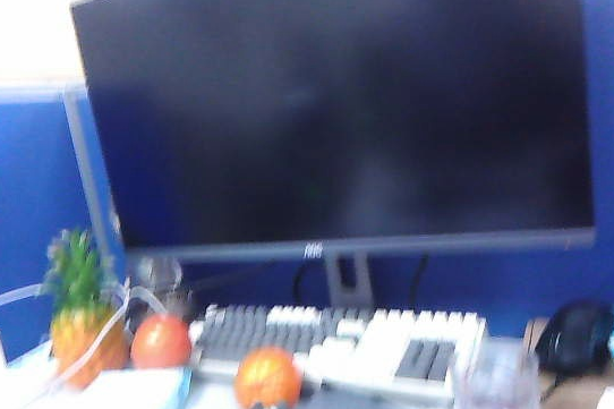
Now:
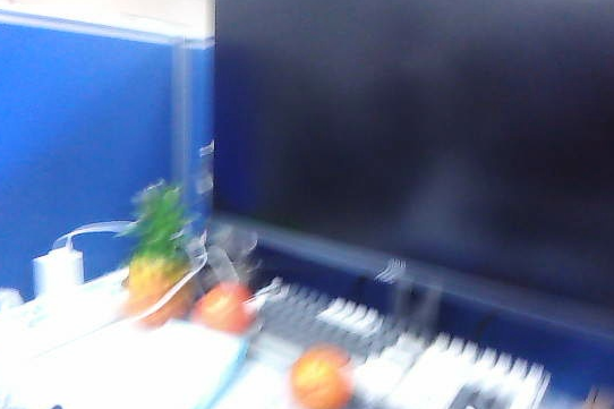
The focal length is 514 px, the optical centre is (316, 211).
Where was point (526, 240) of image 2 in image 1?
[420, 186]
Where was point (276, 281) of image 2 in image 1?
[211, 308]
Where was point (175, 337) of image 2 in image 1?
[108, 387]
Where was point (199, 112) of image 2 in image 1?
[98, 165]
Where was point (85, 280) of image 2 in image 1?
[8, 360]
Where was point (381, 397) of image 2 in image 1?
[329, 380]
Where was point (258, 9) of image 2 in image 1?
[120, 38]
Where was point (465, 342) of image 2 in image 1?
[401, 312]
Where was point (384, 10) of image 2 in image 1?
[235, 8]
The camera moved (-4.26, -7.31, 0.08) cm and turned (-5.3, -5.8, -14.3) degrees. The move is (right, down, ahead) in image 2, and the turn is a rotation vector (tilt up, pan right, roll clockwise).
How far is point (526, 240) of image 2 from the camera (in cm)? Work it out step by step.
In image 1: (420, 186)
Lens distortion: small
Corrected for the turn = (420, 186) rotated by (5.3, 5.8, 14.3) degrees = (485, 171)
Parallax in y = 171 − 240 = -69 px
Pixels from centre = 171 − 211 = -40 px
Depth = (focal length × move down − pixels from centre × move ahead) ÷ parallax = (514 × (-7.31) − (-40) × 0.08) ÷ (-69) = (-3757.34 − (-3.2)) ÷ (-69) = -3754.14 ÷ (-69) = 54.4 cm
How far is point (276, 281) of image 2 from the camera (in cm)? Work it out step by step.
In image 1: (211, 308)
Lens distortion: small
Corrected for the turn = (211, 308) rotated by (5.3, 5.8, 14.3) degrees = (250, 237)
Parallax in y = 237 − 281 = -44 px
Pixels from centre = 237 − 211 = 26 px
Depth = (focal length × move down − pixels from centre × move ahead) ÷ parallax = (514 × (-7.31) − 26 × 0.08) ÷ (-44) = (-3757.34 − 2.08) ÷ (-44) = -3759.42 ÷ (-44) = 85.4 cm
